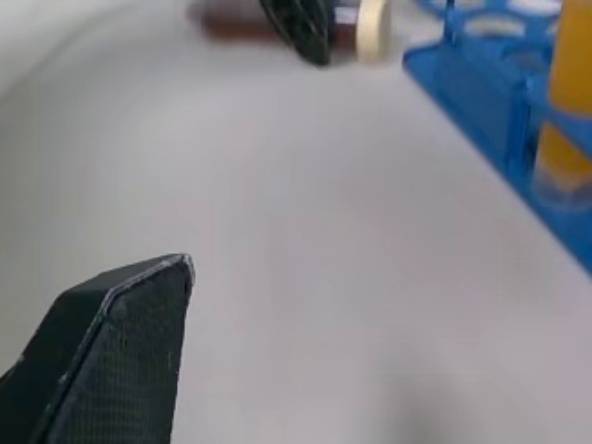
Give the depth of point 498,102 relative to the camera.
about 29.4 centimeters
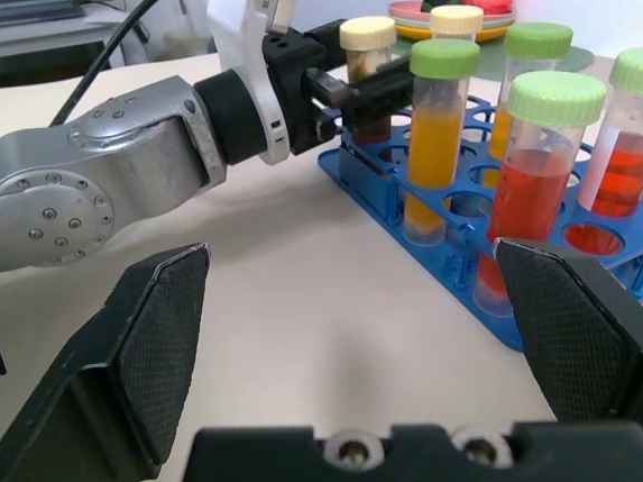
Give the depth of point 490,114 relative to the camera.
about 33.5 centimeters
